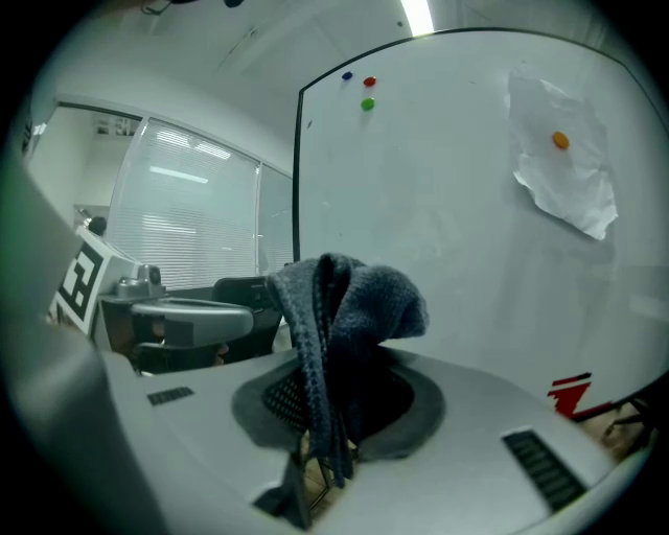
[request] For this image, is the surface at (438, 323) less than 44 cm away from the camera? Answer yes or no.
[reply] Yes
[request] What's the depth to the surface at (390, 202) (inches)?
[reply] Approximately 9.2 in
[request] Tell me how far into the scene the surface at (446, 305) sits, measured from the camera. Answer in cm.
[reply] Approximately 19.5 cm
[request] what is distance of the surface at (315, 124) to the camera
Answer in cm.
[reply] Approximately 31.8 cm
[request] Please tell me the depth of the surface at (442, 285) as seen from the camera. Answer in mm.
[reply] Approximately 198 mm
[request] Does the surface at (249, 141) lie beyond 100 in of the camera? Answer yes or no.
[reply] No
